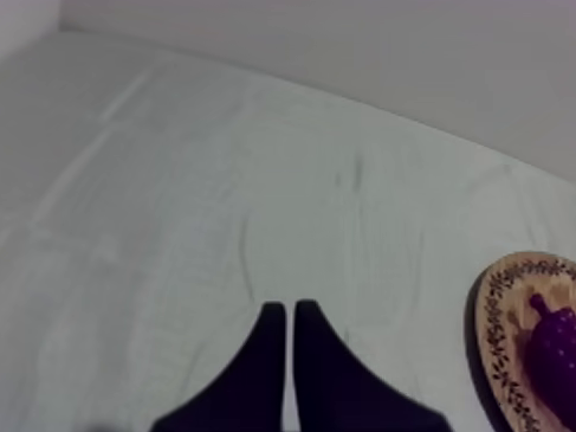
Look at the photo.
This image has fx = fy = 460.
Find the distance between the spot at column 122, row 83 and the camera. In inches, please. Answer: 21.4
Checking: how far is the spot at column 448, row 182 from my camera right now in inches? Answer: 22.2
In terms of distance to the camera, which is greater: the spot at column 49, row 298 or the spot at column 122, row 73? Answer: spot at column 122, row 73
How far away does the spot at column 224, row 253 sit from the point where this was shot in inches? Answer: 15.0
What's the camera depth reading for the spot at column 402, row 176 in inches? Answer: 21.2
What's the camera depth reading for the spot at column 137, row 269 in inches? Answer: 13.6
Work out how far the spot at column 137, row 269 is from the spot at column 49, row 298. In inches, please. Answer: 3.0
